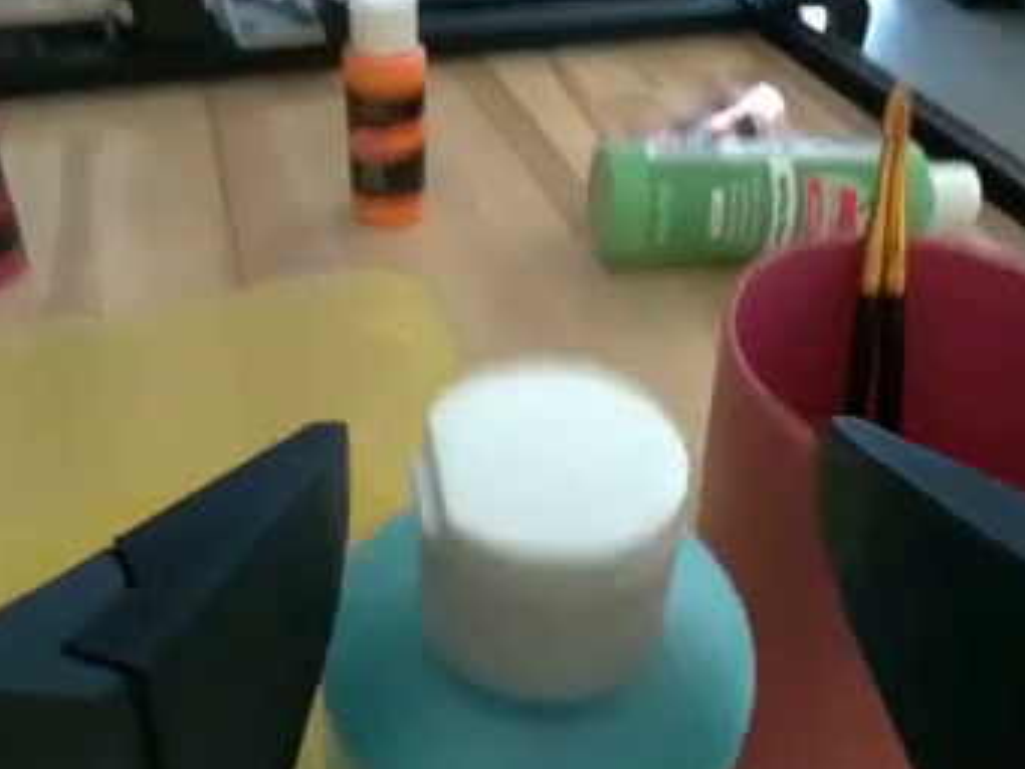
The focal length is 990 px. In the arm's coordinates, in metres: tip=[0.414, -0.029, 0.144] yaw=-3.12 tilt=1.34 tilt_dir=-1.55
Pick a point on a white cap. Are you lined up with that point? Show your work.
White cap: at (535, 583)
Spot straight below the gripper: (607, 469)
Offset right in the picture ≈ -0.008 m
Offset up in the picture ≈ -0.023 m
Picture right, in the arm's axes = (cos(yaw), sin(yaw)) = (cos(-3.12), sin(-3.12)) = (-1.000, -0.022)
Picture up, in the arm's axes = (-sin(yaw), cos(yaw)) = (0.022, -1.000)
Move = offset right × picture right + offset up × picture up = -0.008 × (-1.000, -0.022) + (-0.023) × (0.022, -1.000) = (0.007, 0.023) m
Goal = tip + move = (0.414, -0.029) + (0.007, 0.023) = (0.421, -0.006) m
Distance to move = √(0.007² + 0.023²) = 0.024 m
Lined up (within 0.02 m)? 0.024 ≥ 0.02, so no
